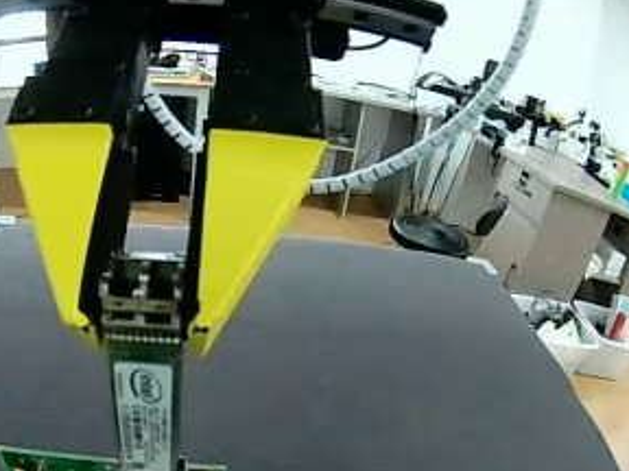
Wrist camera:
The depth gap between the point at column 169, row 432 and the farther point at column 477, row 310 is 42.9 cm.
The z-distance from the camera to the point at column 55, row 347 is 32.5 cm.
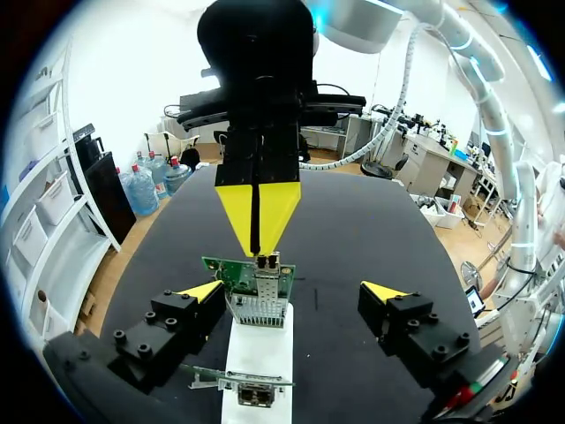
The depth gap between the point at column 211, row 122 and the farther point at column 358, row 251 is 21.0 cm.
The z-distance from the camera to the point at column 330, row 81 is 210.5 cm.
